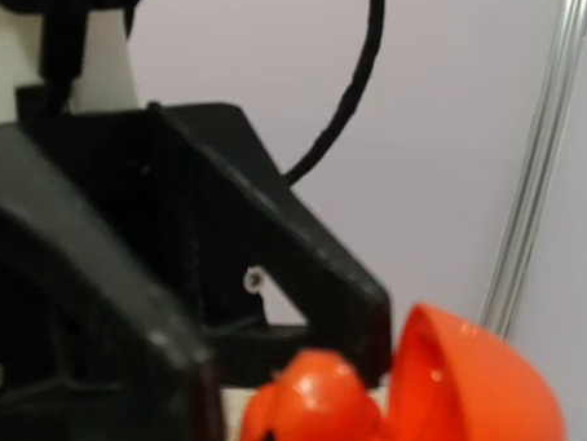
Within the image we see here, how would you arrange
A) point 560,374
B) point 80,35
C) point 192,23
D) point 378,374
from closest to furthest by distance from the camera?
point 378,374 < point 80,35 < point 192,23 < point 560,374

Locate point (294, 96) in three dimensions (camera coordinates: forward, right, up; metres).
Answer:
(0.738, 0.001, 0.140)

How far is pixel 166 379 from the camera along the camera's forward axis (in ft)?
0.259

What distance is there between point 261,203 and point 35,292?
0.150 feet

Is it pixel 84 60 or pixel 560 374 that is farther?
pixel 560 374

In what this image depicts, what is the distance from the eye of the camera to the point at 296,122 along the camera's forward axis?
0.748m

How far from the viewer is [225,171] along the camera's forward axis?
0.418ft

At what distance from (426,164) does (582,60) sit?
268 mm

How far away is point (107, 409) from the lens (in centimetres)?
9.3

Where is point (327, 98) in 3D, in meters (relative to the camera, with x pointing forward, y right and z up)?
(0.755, 0.040, 0.141)

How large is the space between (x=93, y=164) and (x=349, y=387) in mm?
82

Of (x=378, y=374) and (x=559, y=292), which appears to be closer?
(x=378, y=374)

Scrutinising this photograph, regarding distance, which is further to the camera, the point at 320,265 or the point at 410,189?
the point at 410,189

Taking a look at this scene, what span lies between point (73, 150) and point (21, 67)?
1.32 inches

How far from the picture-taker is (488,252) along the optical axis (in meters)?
0.920

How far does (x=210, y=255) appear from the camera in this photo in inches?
5.71

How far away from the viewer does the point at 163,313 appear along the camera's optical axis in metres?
0.084

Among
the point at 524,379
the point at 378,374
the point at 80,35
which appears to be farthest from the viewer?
the point at 80,35

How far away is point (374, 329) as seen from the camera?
0.334ft

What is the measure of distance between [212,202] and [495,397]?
0.075 metres

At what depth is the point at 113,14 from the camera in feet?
0.531

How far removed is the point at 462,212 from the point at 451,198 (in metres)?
0.030

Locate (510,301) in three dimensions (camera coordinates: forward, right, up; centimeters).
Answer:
(92.6, 31.3, -11.9)
